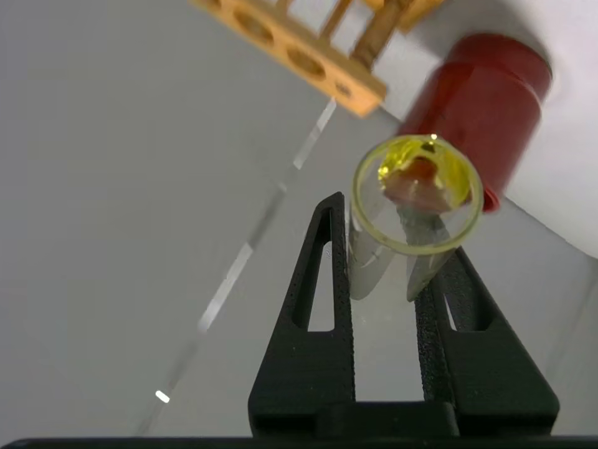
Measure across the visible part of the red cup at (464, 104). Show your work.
Physical size: about 7.2 cm
Endpoints: (427, 82), (528, 142)
Size in the image = sqrt((528 - 427)^2 + (142 - 82)^2) = 117 px
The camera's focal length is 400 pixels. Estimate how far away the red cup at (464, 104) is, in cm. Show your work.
Distance = focal length * physical size / size in the image = 400 * 7.2 / 117 = 24.6 cm
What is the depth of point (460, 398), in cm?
6.8
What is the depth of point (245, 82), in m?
0.393
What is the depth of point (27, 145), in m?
0.346
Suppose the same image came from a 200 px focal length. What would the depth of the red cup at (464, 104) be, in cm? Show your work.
Distance = focal length * physical size / size in the image = 200 * 7.2 / 117 = 12.3 cm
